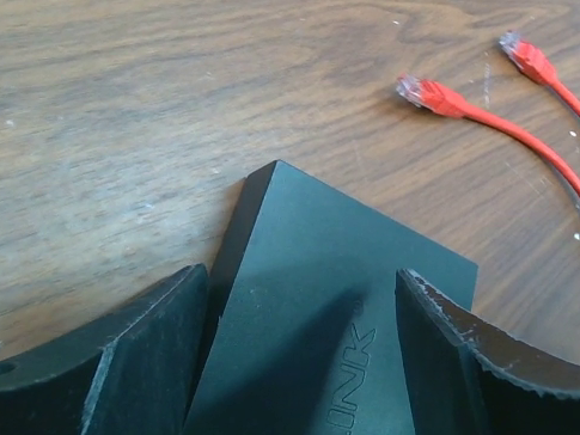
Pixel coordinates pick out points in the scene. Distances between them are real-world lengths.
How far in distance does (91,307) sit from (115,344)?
6.3 centimetres

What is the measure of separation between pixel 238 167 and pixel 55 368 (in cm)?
10.7

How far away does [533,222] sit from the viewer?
250 mm

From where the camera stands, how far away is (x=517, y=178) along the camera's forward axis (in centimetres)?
24.9

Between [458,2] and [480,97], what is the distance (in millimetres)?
55

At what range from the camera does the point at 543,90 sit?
0.899ft

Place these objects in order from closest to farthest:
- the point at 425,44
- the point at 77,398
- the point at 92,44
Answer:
1. the point at 77,398
2. the point at 92,44
3. the point at 425,44

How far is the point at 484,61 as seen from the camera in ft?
0.82

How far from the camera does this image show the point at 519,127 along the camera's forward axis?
0.844ft

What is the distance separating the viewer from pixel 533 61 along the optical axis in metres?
0.26

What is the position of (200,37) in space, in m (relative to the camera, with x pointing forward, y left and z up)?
(0.174, 0.033, 0.067)

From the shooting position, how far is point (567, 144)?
0.28 meters

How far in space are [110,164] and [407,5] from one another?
16.6 centimetres

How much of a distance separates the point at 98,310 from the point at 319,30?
0.14 m

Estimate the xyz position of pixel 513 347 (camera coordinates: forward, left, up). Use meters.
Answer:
(0.084, -0.042, -0.024)

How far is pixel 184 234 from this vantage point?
0.528 ft

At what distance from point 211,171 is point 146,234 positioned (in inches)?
1.24

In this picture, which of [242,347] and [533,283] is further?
[533,283]

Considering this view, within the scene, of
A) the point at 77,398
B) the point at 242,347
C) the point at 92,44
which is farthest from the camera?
the point at 92,44

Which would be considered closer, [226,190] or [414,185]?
[226,190]

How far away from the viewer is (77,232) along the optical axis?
14.6 centimetres

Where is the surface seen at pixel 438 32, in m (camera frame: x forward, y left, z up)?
(0.236, -0.078, 0.097)

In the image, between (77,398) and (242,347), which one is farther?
(242,347)
